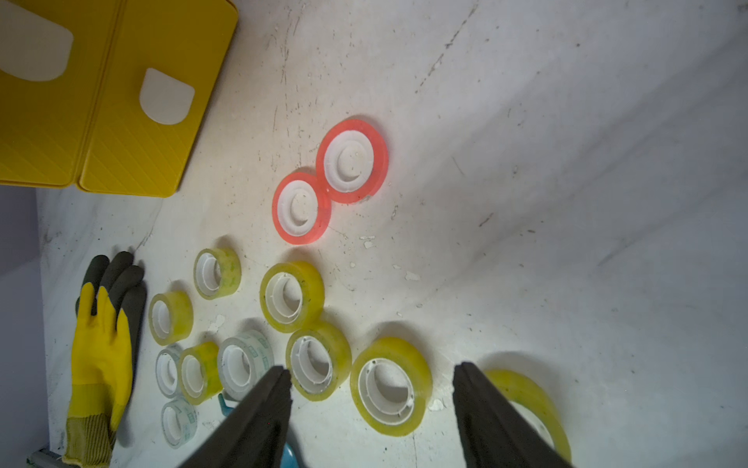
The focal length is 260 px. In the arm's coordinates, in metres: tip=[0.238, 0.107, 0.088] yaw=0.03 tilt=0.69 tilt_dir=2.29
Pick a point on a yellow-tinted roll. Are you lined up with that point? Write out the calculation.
Yellow-tinted roll: at (393, 418)
Where the gripper would land if lowered straight down: (428, 322)
Gap right in the image ≈ -0.018 m
Gap up in the image ≈ -0.052 m
Image right, in the arm's axes = (cos(yaw), sin(yaw)) = (cos(0.03), sin(0.03)) = (1.000, 0.030)
Image up, in the arm's axes = (-sin(yaw), cos(yaw)) = (-0.030, 1.000)
Move = gap right * image right + gap up * image up = -0.018 * (1.000, 0.030) + (-0.052) * (-0.030, 1.000) = (-0.016, -0.053) m
New position = tip + move = (0.238, 0.107) + (-0.016, -0.053) = (0.222, 0.054) m
Length of the move = sqrt((-0.016)^2 + (-0.053)^2) = 0.055 m
Lined up (within 0.02 m)? 0.055 >= 0.02, so no
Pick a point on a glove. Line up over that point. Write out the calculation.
Glove: at (110, 304)
Where the gripper would land if lowered straight down: (428, 322)
Gap right in the image ≈ -0.354 m
Gap up in the image ≈ -0.022 m (as if seen from straight overhead; perspective puts the point's pixel above the landing spot)
Image right, in the arm's axes = (cos(yaw), sin(yaw)) = (cos(0.03), sin(0.03)) = (1.000, 0.030)
Image up, in the arm's axes = (-sin(yaw), cos(yaw)) = (-0.030, 1.000)
Move = gap right * image right + gap up * image up = -0.354 * (1.000, 0.030) + (-0.022) * (-0.030, 1.000) = (-0.353, -0.033) m
New position = tip + move = (0.238, 0.107) + (-0.353, -0.033) = (-0.115, 0.074) m
Length of the move = sqrt((-0.353)^2 + (-0.033)^2) = 0.355 m
Lined up before moving (within 0.02 m)? 0.355 >= 0.02, so no
